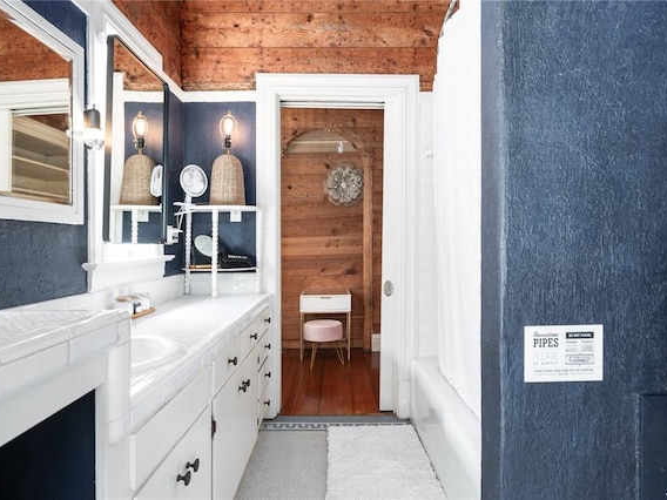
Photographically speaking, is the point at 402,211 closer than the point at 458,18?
No

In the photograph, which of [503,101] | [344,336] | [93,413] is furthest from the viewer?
[344,336]

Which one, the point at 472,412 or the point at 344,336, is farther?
the point at 344,336

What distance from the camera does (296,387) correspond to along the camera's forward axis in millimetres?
3475

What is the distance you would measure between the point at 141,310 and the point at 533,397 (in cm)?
165

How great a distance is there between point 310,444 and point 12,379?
7.55ft

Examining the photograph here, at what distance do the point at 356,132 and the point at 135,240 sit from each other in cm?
297

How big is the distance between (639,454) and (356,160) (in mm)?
4091

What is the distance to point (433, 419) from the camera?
2.14m

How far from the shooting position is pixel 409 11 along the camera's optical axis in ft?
9.38

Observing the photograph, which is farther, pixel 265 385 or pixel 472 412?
pixel 265 385

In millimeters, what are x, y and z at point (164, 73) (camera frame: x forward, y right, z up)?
(2501, -1043, 1094)

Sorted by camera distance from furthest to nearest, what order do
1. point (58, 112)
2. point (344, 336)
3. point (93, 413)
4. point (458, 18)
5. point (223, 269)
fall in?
point (344, 336) → point (223, 269) → point (458, 18) → point (58, 112) → point (93, 413)

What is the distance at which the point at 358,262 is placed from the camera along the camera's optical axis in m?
4.69

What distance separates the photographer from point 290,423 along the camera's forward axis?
9.07ft

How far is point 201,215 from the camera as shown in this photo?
286cm

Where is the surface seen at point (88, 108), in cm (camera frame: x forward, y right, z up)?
(159, -97, 56)

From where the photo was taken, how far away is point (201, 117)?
2.86 m

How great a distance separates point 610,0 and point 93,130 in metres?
1.69

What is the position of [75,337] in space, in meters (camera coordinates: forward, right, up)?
(0.56, -0.36, -0.12)

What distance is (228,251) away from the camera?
2.87 metres

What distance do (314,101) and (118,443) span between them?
8.56 feet

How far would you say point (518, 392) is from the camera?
925mm
